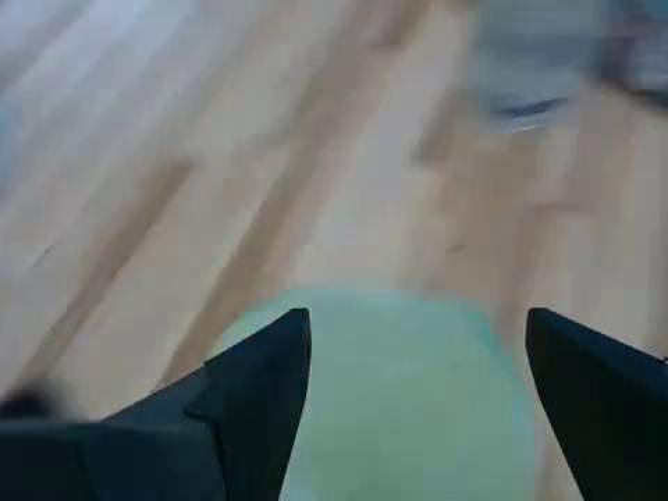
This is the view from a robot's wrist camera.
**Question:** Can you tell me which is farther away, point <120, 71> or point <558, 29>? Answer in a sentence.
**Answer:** I'd go with point <120, 71>.

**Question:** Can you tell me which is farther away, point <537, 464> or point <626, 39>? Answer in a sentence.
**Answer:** I'd go with point <626, 39>.

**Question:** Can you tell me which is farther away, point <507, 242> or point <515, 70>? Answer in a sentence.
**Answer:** I'd go with point <515, 70>.

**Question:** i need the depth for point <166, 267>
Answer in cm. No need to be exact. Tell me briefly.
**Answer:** Close to 32 centimeters.

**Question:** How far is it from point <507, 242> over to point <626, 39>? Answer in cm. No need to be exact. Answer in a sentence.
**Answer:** That's roughly 22 centimeters.

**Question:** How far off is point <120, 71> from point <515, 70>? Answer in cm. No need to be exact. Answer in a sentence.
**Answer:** It's about 35 centimeters.

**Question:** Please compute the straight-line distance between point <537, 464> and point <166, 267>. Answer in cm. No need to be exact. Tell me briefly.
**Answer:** 26 centimeters

